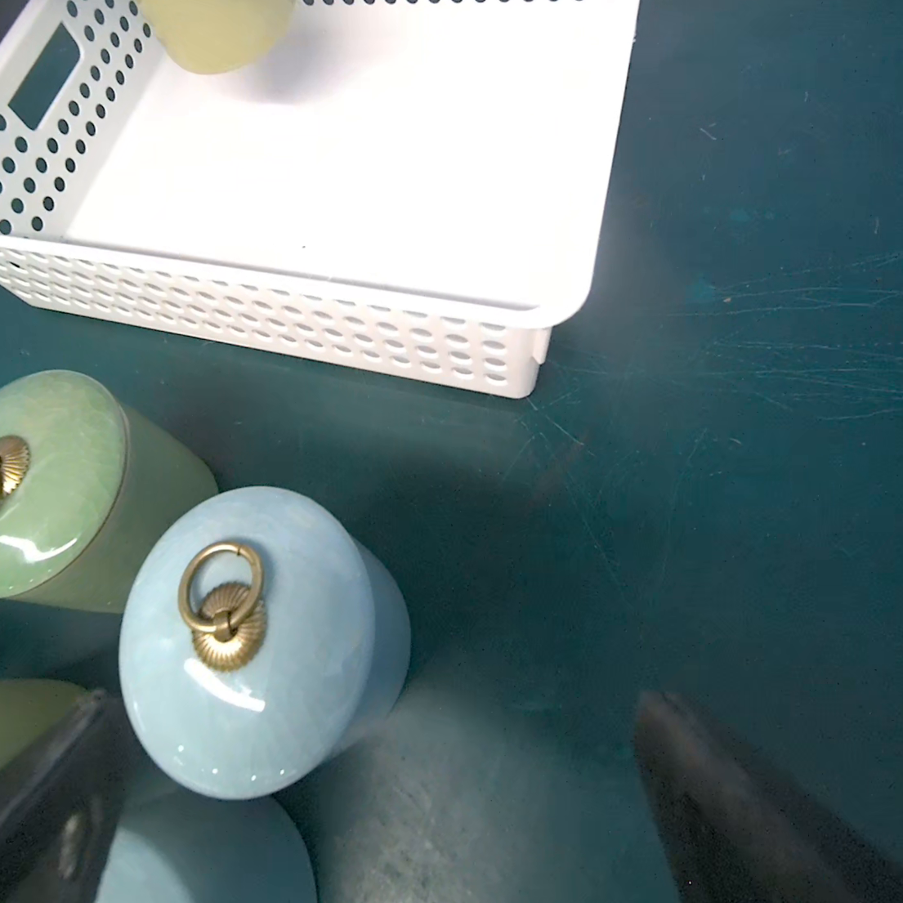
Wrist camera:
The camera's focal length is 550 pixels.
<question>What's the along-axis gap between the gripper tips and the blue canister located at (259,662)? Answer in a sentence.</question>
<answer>To be level with the blue canister located at (259,662), the gripper must still advance 4.9cm.</answer>
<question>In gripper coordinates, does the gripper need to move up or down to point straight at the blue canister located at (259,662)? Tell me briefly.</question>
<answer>You'd move down.</answer>
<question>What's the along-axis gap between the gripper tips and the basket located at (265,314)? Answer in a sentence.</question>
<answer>To be level with the basket located at (265,314), the gripper must still advance 18.8cm.</answer>
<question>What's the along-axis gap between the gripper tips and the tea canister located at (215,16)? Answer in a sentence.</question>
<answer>To be level with the tea canister located at (215,16), the gripper must still advance 26.2cm.</answer>
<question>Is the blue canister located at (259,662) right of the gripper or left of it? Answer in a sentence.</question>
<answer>To bring the tool in line with the blue canister located at (259,662), nudge it left.</answer>
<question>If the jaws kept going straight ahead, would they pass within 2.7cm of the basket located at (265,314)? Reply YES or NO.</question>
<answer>NO</answer>
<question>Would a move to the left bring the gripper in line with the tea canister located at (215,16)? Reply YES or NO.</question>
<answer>YES</answer>
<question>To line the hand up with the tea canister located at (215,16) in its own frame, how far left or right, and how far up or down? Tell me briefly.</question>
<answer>Move 8.0cm left and 13.5cm up.</answer>
